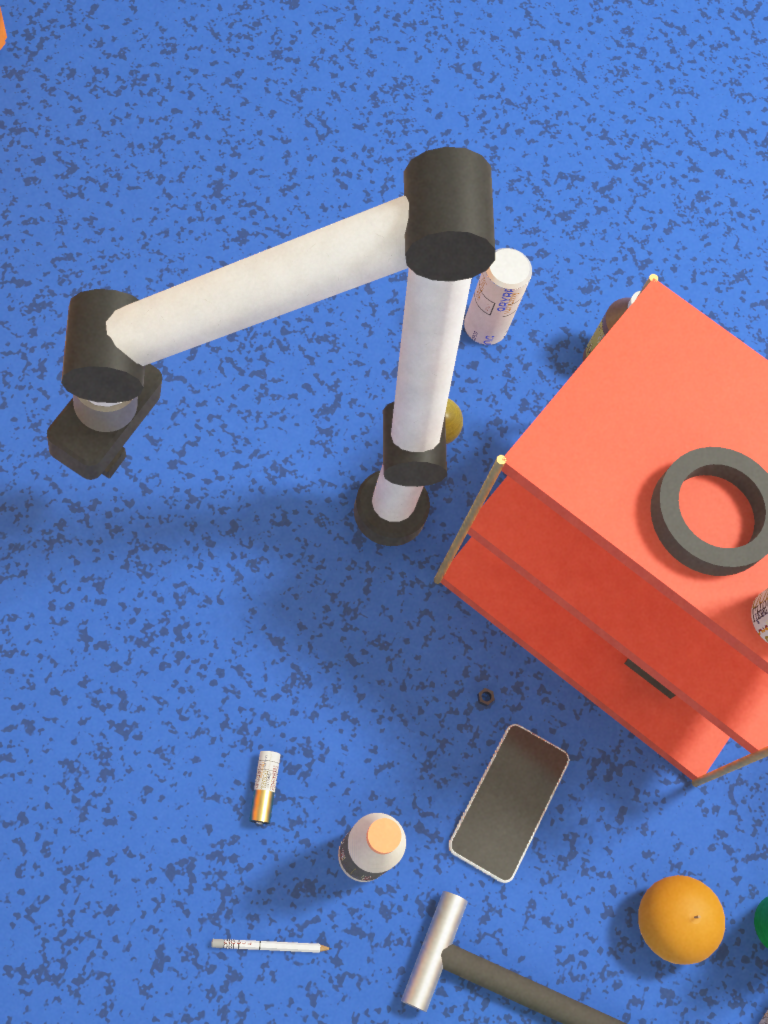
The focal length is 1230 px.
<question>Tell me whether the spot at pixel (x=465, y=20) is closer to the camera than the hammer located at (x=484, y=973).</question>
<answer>no</answer>
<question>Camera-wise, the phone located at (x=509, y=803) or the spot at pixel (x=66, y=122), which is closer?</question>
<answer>the phone located at (x=509, y=803)</answer>
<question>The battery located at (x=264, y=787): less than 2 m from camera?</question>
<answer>yes</answer>
